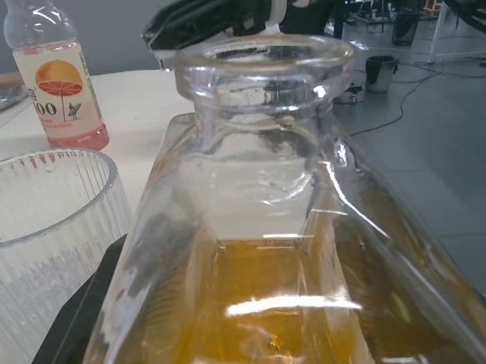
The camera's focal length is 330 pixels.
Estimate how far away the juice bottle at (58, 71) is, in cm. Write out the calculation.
True span ≈ 6.0 cm
Edge pixels: (24, 82), (86, 63)
Span in the image = √((86 - 24)² + (82 - 63)²) = 65 px
Distance = focal length · true span / span in the image = 330 · 6.0 / 65 = 30.5 cm
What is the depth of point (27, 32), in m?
0.288
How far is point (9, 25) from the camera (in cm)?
28.8
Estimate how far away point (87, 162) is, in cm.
15.0
